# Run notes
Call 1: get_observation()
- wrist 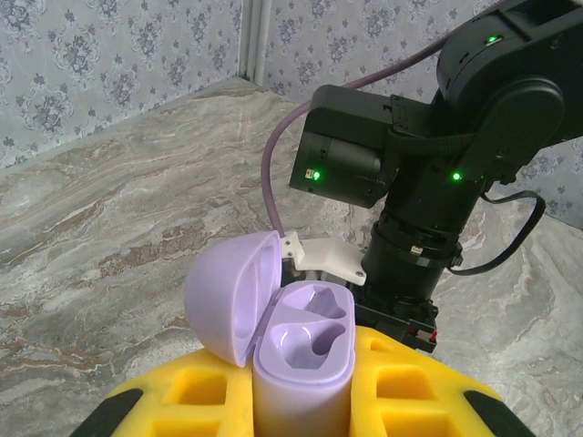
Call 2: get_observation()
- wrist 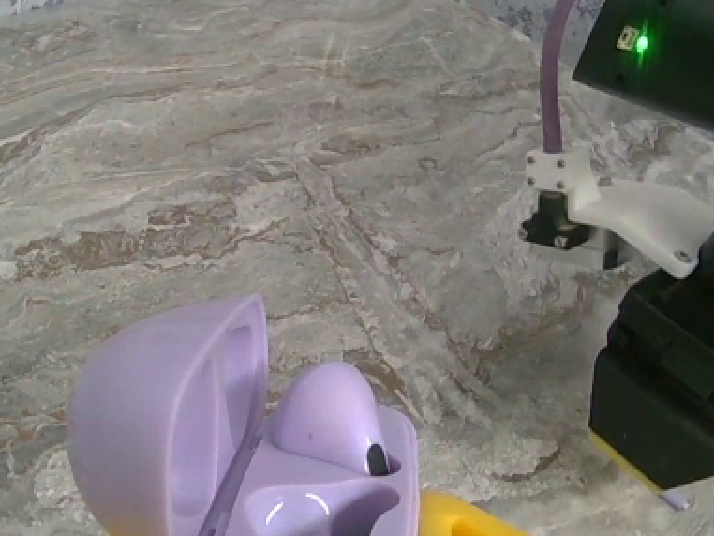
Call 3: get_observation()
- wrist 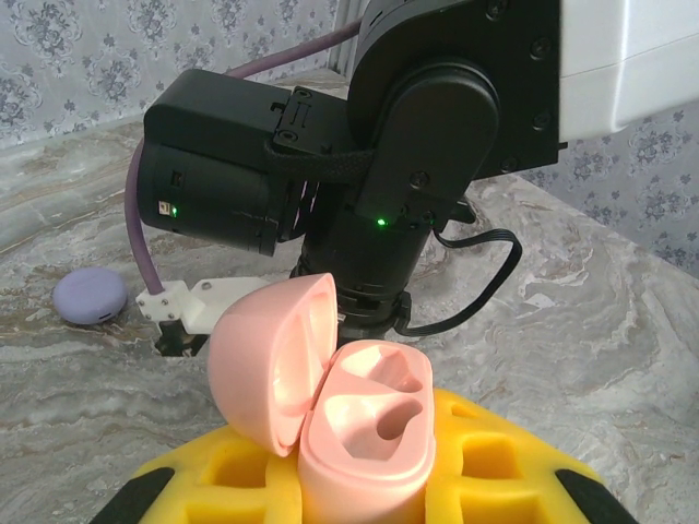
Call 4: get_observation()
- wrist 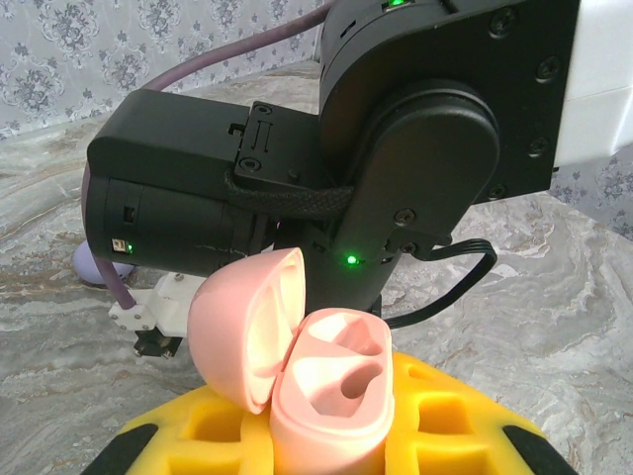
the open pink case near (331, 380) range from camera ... 0.072 m
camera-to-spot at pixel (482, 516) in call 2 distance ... 0.085 m
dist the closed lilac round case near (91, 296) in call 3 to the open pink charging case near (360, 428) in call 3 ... 0.318 m
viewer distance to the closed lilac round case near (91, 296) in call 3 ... 0.322 m
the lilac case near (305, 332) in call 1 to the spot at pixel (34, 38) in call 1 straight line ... 0.515 m
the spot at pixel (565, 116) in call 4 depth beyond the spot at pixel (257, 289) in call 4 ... 0.041 m
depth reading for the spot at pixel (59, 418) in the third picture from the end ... 0.288 m
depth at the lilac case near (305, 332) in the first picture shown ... 0.080 m
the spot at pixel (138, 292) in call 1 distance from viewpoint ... 0.346 m
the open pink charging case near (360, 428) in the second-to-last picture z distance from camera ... 0.071 m
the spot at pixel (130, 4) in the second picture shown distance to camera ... 0.536 m
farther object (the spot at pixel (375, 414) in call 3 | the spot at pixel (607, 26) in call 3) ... the spot at pixel (607, 26) in call 3
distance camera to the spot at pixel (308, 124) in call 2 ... 0.481 m
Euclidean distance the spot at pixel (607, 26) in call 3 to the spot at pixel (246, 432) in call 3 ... 0.139 m
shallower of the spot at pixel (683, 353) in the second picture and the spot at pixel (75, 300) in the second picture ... the spot at pixel (683, 353) in the second picture
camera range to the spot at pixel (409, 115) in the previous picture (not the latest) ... 0.130 m
